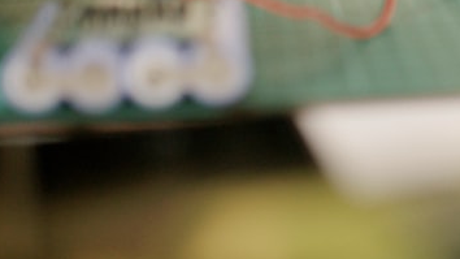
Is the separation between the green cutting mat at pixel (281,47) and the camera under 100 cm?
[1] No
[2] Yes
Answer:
2
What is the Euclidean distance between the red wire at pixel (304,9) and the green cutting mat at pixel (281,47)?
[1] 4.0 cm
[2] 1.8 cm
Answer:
1
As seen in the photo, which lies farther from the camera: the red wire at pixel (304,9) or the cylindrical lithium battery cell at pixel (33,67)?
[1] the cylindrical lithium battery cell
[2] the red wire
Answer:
2
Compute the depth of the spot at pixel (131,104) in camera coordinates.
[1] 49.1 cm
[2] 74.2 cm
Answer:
1
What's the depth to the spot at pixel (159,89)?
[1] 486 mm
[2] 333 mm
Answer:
1
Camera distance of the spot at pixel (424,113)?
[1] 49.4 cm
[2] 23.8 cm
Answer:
1
